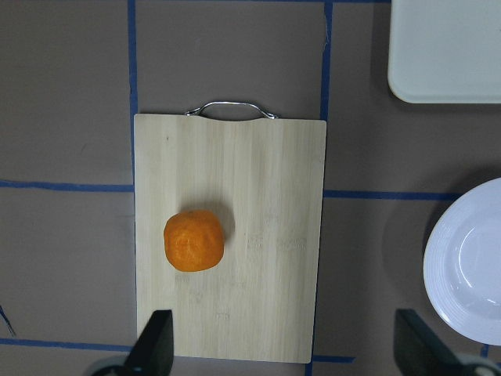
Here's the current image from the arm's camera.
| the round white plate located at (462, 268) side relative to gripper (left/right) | Right. |
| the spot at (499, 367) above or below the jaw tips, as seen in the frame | Below. |
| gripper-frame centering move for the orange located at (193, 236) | Left by 81 millimetres, then down by 24 millimetres. |
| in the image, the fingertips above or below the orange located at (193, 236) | Below. |
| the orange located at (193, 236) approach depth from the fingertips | 247 millimetres. |
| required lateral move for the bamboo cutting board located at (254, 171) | Left. |
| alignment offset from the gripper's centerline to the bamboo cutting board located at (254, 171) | Left by 12 millimetres, then up by 45 millimetres. |
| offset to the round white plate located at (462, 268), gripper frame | Right by 255 millimetres, then down by 78 millimetres, then forward by 301 millimetres. |
